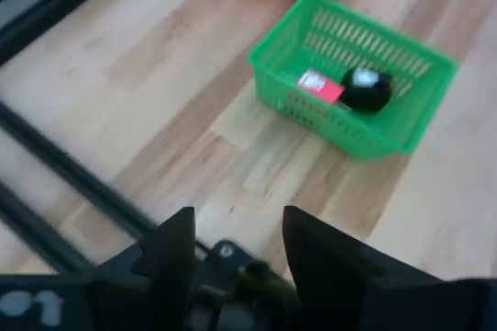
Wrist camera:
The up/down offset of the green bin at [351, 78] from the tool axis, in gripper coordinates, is 0.040 meters up.
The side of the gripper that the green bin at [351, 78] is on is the right.
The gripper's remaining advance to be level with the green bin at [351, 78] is 0.194 meters.
